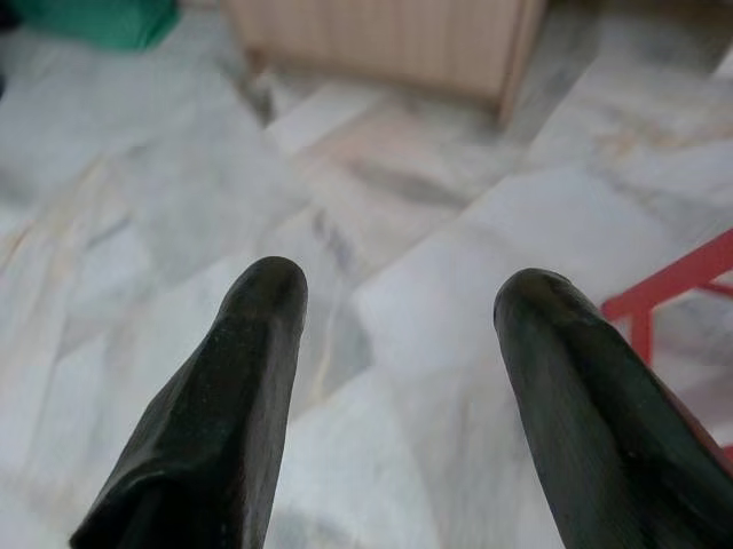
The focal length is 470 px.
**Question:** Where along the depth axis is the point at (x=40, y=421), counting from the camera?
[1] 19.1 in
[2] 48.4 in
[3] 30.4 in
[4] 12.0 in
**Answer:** [3]

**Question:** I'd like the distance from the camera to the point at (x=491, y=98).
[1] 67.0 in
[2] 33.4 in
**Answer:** [2]

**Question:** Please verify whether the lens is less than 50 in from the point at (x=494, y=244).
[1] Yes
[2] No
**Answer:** [1]

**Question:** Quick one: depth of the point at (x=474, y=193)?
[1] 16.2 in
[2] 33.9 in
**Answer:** [2]

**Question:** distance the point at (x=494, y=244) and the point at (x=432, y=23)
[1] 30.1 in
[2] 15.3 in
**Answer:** [2]

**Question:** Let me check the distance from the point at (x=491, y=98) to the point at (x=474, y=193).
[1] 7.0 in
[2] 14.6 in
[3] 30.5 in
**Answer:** [1]

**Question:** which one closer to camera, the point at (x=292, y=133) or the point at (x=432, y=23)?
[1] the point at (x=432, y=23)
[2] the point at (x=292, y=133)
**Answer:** [1]

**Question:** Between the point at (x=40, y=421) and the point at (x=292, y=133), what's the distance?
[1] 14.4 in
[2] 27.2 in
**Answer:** [2]

